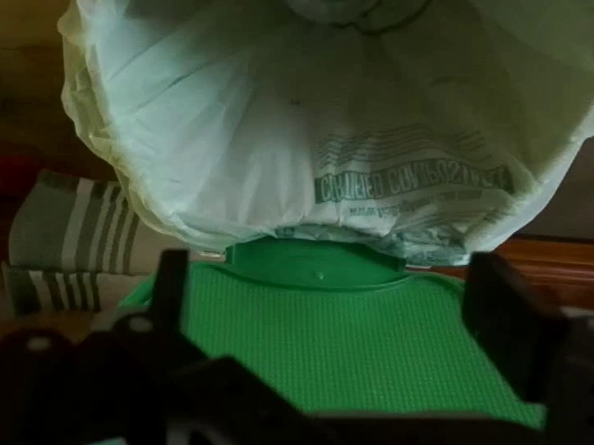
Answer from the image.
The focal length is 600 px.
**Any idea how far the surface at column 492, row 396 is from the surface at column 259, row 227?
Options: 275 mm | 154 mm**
154 mm

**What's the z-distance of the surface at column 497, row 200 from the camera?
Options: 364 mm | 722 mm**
364 mm

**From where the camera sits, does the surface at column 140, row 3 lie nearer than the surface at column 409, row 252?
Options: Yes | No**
Yes

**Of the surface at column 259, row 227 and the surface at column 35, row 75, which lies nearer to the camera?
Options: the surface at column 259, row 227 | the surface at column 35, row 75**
the surface at column 259, row 227

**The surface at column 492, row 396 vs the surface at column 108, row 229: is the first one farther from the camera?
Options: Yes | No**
No

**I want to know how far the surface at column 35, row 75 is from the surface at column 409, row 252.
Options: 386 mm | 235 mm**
386 mm

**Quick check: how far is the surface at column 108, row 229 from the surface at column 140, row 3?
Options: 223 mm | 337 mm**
223 mm

